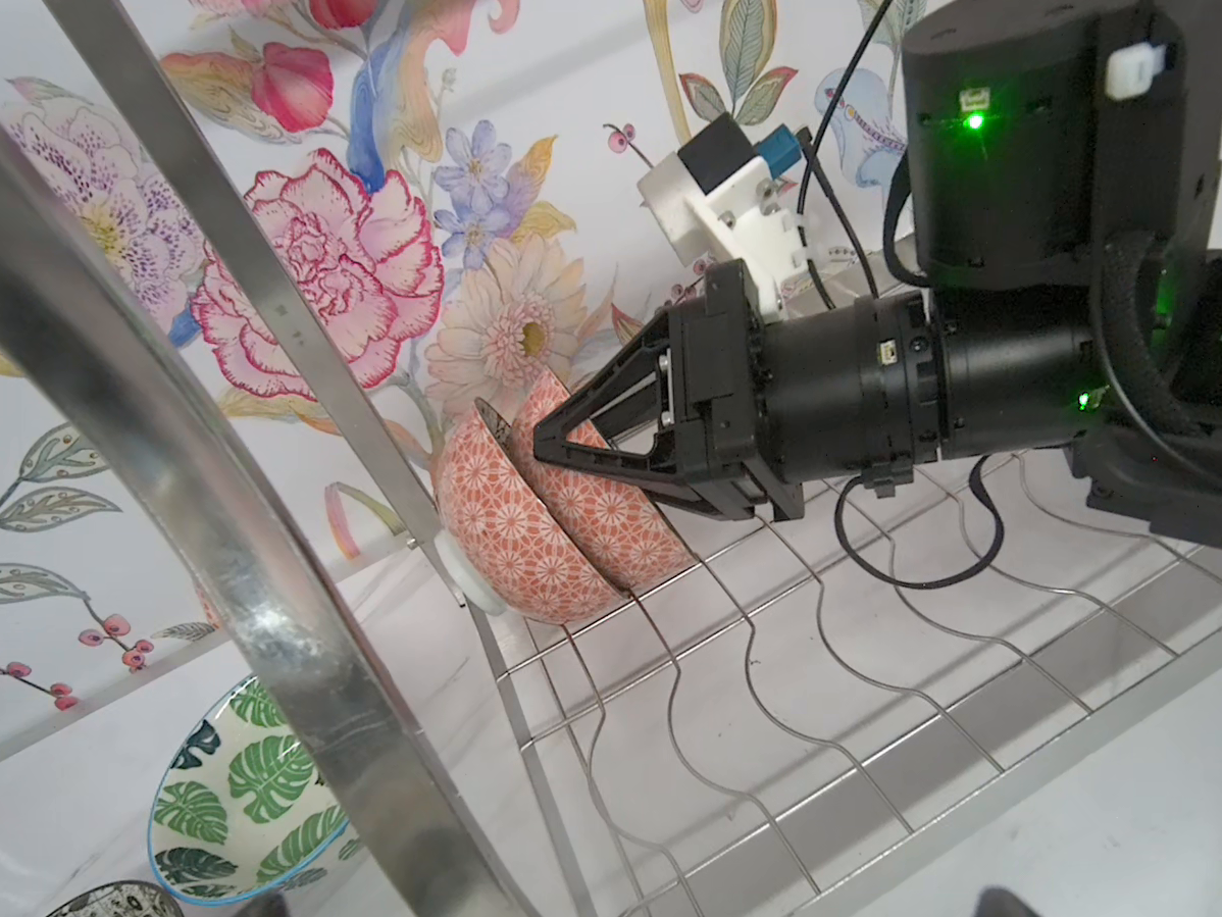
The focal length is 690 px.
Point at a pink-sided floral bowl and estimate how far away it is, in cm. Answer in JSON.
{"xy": [524, 556], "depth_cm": 28.7}
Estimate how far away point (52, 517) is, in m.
0.441
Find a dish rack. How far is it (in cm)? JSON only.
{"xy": [790, 722], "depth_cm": 31.5}
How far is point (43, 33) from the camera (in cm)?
33.3
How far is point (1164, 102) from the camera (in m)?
0.149
